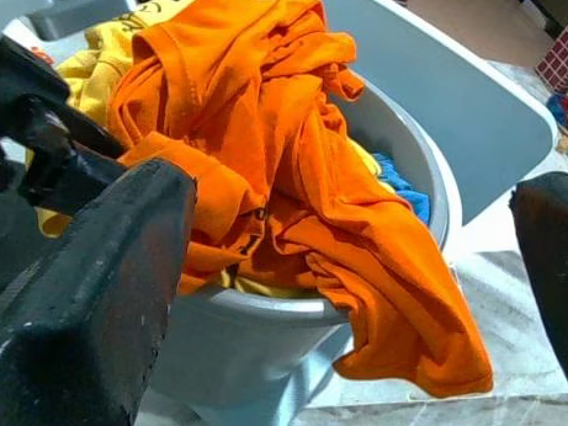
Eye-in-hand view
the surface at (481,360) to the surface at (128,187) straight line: 29.4 centimeters
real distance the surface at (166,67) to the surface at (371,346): 23.0 centimeters
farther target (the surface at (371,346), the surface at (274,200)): the surface at (274,200)
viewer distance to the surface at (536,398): 107.5 centimeters
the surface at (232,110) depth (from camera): 34.6 centimeters
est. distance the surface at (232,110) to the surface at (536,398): 104.6 centimeters
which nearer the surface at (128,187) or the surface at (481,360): the surface at (128,187)
